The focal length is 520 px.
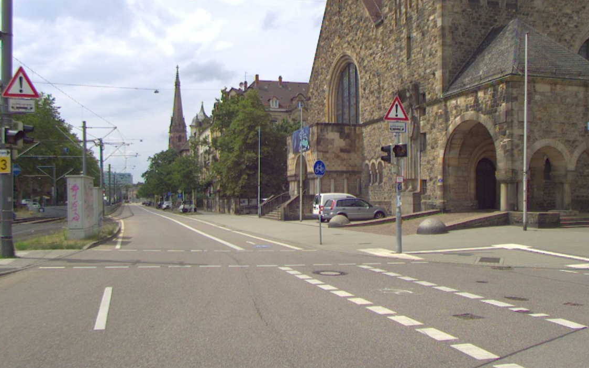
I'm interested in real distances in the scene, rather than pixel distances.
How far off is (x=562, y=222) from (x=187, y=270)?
18.3m

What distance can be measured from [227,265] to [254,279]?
217 cm

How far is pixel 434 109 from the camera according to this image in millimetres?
30140

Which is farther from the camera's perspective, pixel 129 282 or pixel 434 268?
pixel 434 268

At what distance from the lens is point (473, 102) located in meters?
26.9

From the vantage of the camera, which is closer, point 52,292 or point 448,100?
point 52,292

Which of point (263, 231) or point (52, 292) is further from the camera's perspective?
point (263, 231)

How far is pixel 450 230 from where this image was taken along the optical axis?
21495 mm

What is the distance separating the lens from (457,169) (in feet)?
96.4

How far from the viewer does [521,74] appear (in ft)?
78.9

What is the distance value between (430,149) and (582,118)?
7.95 meters

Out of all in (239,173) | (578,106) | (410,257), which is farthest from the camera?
(239,173)

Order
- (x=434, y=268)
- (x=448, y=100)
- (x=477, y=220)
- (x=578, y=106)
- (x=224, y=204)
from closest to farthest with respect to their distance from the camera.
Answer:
1. (x=434, y=268)
2. (x=477, y=220)
3. (x=578, y=106)
4. (x=448, y=100)
5. (x=224, y=204)

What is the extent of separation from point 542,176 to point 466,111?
761 centimetres

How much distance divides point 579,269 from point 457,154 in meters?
17.9

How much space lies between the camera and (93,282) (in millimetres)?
8999

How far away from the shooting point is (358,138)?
128 ft

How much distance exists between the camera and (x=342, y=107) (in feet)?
145

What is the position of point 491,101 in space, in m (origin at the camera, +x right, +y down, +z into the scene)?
(9.54, -3.83, 25.55)

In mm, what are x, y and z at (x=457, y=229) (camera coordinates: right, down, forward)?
(6836, 1818, 21907)

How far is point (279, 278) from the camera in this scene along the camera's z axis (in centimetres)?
979

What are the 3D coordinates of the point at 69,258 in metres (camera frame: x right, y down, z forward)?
(-5.32, 1.71, 12.14)

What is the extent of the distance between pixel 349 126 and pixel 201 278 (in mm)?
30214
